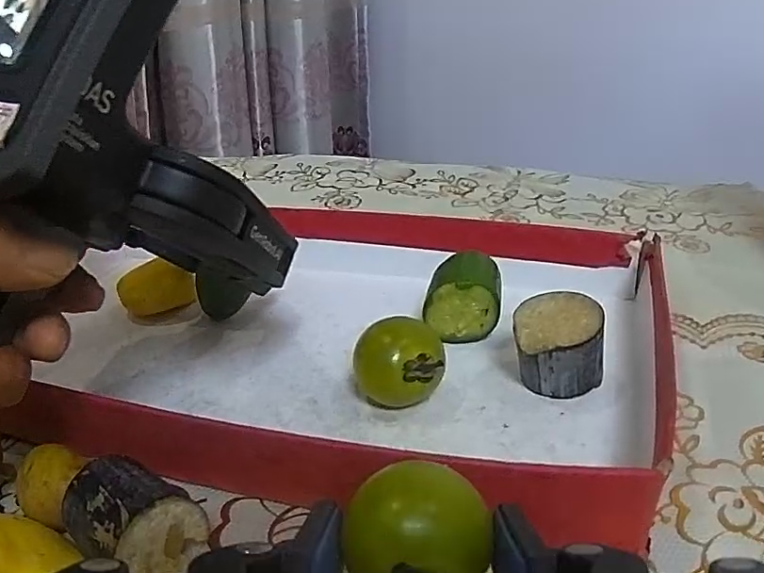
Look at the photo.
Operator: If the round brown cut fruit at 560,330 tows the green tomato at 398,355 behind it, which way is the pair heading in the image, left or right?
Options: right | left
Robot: right
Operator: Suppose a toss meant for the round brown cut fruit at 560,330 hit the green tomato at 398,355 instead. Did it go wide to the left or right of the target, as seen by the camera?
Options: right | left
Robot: left
